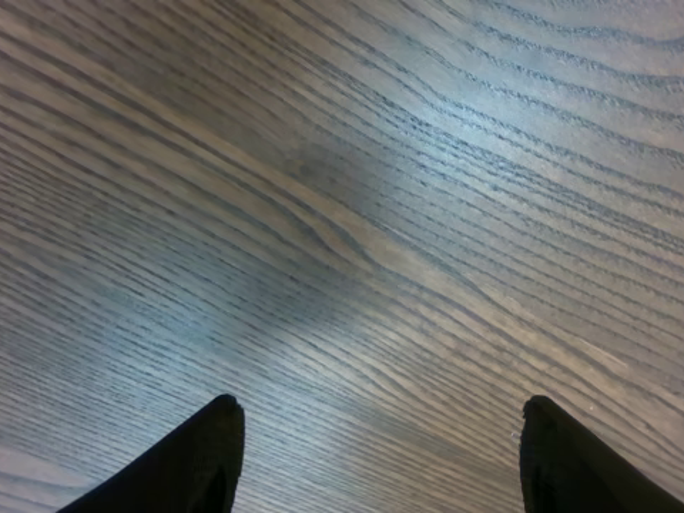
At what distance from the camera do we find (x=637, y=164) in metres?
0.168

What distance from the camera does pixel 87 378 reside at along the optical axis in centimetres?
19.3

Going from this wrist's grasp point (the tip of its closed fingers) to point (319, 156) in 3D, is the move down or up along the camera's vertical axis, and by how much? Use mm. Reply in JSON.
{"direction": "up", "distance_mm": 70}

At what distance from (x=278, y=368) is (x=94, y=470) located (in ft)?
0.315

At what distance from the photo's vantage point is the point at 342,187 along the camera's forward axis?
0.169 meters

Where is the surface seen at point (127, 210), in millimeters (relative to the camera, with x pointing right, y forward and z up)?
(-76, 171, 17)

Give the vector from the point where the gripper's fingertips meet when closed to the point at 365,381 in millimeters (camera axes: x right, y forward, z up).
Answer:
(4, 102, -19)

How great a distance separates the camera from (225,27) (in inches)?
5.98

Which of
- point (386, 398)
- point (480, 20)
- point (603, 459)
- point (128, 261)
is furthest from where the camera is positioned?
point (386, 398)

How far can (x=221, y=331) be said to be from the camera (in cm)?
18.8

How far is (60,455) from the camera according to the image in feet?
0.675

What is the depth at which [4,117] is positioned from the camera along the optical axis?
16.0 cm

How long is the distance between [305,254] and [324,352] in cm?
4.3

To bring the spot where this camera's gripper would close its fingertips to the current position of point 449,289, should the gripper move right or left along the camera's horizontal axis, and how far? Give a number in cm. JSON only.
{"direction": "right", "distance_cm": 3.7}

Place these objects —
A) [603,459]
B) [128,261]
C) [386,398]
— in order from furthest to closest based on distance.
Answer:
[386,398]
[128,261]
[603,459]

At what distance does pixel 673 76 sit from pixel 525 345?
0.117 m

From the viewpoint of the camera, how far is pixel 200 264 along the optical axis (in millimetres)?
178

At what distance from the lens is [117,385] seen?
19.5 centimetres

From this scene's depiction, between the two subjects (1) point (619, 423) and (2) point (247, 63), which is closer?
(2) point (247, 63)

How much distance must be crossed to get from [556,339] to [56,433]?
0.216 meters

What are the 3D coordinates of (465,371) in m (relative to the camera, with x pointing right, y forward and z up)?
(0.053, 0.196, -0.050)

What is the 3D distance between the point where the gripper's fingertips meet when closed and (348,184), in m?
0.095

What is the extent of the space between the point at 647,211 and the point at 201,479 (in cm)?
18.2

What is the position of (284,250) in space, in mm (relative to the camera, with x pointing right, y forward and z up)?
(-21, 177, 2)

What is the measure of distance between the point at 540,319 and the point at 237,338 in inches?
4.94

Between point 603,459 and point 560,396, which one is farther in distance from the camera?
point 560,396

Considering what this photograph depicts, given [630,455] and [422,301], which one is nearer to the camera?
[422,301]
